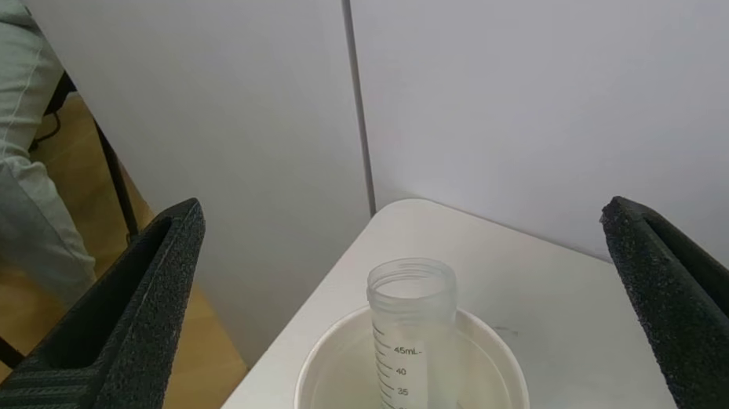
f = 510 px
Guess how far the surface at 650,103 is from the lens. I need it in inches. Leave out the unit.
9.5
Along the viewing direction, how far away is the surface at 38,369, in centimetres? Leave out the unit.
7.2
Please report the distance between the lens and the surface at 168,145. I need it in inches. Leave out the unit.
23.6
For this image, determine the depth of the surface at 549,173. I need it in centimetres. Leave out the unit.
30.1
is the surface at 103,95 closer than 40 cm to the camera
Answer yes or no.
No
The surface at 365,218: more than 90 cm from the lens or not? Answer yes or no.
No
